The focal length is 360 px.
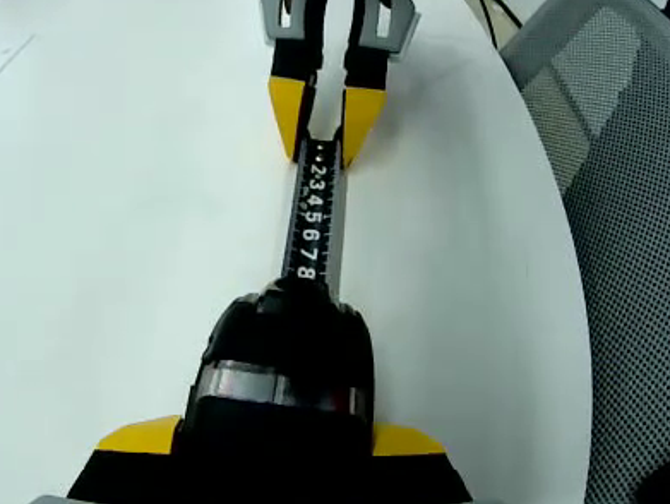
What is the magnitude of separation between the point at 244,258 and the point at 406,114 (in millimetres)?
155

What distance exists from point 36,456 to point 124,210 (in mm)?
149

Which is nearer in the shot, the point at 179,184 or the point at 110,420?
the point at 110,420

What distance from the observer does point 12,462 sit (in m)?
0.11

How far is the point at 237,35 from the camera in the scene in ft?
0.91

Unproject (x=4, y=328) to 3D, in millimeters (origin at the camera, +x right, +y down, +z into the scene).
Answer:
(-185, 44, 138)

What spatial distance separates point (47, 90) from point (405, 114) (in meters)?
0.32

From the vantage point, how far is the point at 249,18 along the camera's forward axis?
29.5cm

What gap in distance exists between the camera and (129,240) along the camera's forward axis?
0.572ft

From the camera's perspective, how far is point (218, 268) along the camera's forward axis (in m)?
0.17

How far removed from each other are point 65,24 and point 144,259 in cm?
40.4

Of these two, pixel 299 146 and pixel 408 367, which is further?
pixel 299 146

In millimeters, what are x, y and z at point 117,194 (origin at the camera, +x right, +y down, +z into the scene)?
(-129, -35, 187)

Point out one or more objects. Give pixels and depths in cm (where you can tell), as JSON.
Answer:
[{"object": "case", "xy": [278, 414]}, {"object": "blade", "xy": [314, 208], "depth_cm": 18.6}, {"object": "grey mesh chair", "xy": [669, 216]}]

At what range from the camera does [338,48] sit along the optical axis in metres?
0.27

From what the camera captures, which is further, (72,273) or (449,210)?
(449,210)

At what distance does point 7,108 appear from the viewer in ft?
0.73

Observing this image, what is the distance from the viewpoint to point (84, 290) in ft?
0.52
